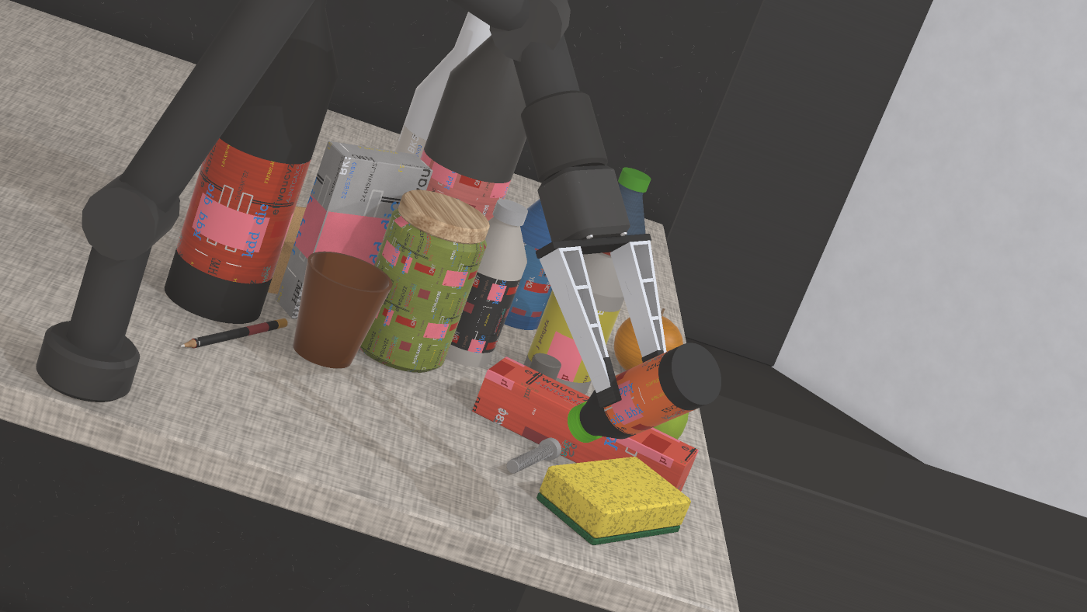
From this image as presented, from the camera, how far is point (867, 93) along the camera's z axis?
4355mm

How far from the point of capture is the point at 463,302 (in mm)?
1668

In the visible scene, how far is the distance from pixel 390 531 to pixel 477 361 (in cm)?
32.7

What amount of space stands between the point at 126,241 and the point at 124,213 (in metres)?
0.021

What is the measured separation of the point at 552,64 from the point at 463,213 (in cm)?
27.3

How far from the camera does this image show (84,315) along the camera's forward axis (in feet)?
4.594

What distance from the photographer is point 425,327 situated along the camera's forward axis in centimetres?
165.1

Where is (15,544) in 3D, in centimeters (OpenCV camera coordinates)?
(-71.8, 32.5, 253.7)

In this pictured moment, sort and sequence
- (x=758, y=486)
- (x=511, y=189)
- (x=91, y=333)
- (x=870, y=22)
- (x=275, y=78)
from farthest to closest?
(x=870, y=22) → (x=758, y=486) → (x=511, y=189) → (x=275, y=78) → (x=91, y=333)

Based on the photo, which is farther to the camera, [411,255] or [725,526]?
[725,526]

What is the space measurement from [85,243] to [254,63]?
427 millimetres

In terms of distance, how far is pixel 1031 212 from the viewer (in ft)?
13.653

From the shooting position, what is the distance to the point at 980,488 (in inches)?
138.31

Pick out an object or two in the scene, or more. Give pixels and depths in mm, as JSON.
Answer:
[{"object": "bottle", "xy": [491, 287], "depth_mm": 1703}, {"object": "bolt", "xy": [536, 455], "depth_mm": 1572}]

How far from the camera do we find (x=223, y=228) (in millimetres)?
1595

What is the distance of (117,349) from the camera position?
142.1cm

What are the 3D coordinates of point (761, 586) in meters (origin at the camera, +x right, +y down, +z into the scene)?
(0.383, 0.494, 3.283)

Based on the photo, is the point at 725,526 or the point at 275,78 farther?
the point at 725,526
